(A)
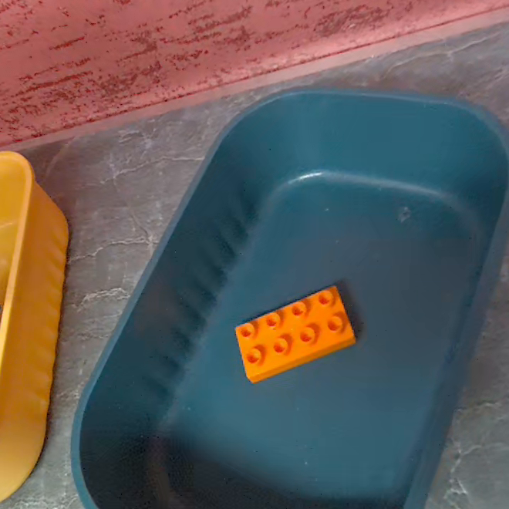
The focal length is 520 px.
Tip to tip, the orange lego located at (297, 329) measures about 0.062 m.
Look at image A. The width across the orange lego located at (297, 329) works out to 0.033 m.
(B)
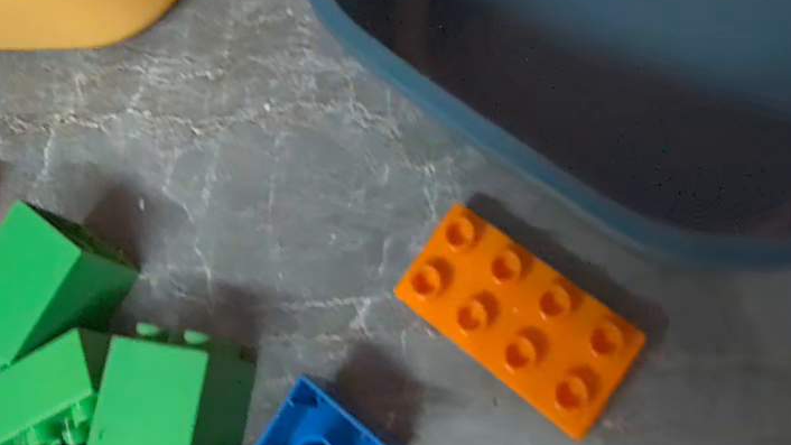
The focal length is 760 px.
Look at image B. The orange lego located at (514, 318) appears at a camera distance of 0.208 m.
